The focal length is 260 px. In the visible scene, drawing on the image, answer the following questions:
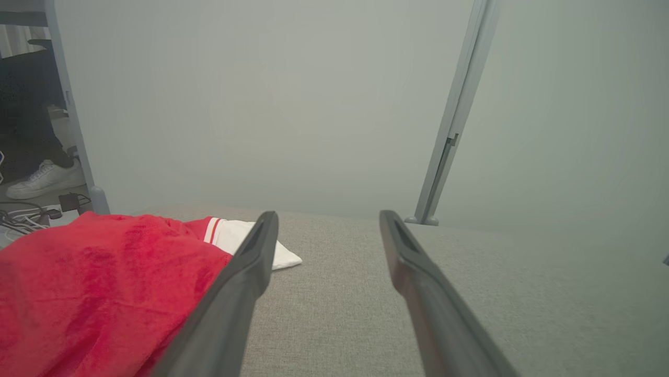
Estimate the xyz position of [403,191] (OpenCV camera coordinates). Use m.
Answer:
(0.200, 0.025, 0.751)

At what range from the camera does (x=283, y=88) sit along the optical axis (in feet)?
2.07

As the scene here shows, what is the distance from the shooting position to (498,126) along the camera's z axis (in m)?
0.69

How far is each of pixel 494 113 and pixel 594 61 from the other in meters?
0.27

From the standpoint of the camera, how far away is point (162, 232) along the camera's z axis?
0.22m

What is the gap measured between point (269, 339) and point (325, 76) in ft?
1.84

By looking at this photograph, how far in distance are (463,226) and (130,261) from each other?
846 mm

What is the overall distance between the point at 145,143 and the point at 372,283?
69.1 centimetres

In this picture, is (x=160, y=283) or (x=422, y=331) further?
(x=160, y=283)

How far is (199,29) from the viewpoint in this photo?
572 millimetres

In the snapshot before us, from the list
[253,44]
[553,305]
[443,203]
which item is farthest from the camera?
[443,203]

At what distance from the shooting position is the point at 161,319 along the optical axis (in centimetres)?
17.9

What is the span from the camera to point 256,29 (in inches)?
22.78

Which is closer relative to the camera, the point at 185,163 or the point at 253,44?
the point at 253,44

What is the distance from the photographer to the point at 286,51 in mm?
599

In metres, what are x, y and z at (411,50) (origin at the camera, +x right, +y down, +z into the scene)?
(0.182, -0.316, 0.607)

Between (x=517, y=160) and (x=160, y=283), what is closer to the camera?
(x=160, y=283)

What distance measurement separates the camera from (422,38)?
598mm

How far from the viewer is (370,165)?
717 mm

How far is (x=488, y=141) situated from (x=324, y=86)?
0.47 metres

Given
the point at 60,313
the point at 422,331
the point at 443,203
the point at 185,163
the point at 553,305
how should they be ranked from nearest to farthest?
the point at 422,331
the point at 60,313
the point at 553,305
the point at 185,163
the point at 443,203

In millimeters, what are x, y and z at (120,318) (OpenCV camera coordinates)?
(-146, 92, 171)

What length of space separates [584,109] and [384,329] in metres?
0.82
